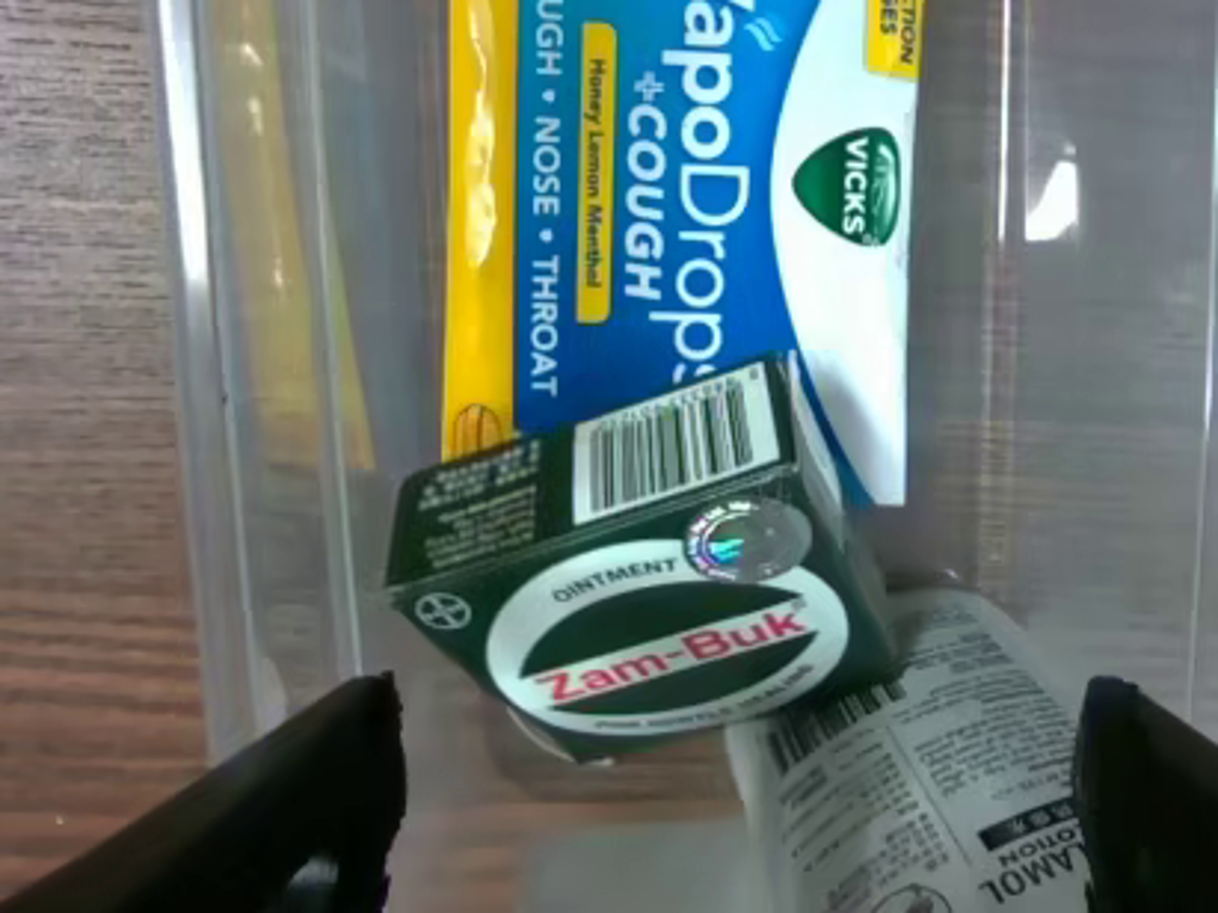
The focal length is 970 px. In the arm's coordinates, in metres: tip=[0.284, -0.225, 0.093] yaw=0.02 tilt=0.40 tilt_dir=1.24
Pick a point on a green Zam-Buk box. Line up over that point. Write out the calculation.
Green Zam-Buk box: at (635, 573)
Going straight down, the gripper lands at: (700, 611)
Error right in the picture ≈ -0.009 m
Error up in the picture ≈ 0.006 m
Picture right, in the arm's axes = (cos(yaw), sin(yaw)) = (cos(0.02), sin(0.02)) = (1.000, 0.020)
Picture up, in the arm's axes = (-sin(yaw), cos(yaw)) = (-0.020, 1.000)
Move = error right · picture right + error up · picture up = -0.009 · (1.000, 0.020) + 0.006 · (-0.020, 1.000) = (-0.009, 0.006) m
New position = tip + move = (0.284, -0.225) + (-0.009, 0.006) = (0.275, -0.219) m
Length of the move = √((-0.009)² + 0.006²) = 0.011 m
Already lined up (within 0.02 m)? 0.011 < 0.02, so yes
